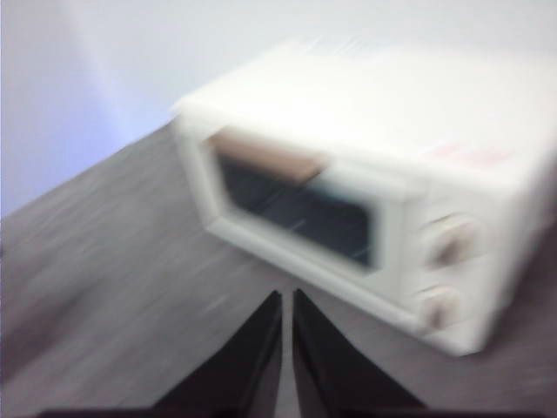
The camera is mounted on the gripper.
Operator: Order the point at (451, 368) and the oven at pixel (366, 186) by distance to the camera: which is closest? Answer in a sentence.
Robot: That would be the oven at pixel (366, 186).
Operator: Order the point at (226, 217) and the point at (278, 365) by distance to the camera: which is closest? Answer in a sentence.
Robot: That would be the point at (278, 365).
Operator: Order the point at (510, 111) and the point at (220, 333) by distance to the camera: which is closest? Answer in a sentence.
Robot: That would be the point at (510, 111).
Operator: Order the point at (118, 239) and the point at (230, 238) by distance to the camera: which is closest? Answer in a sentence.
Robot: That would be the point at (230, 238).
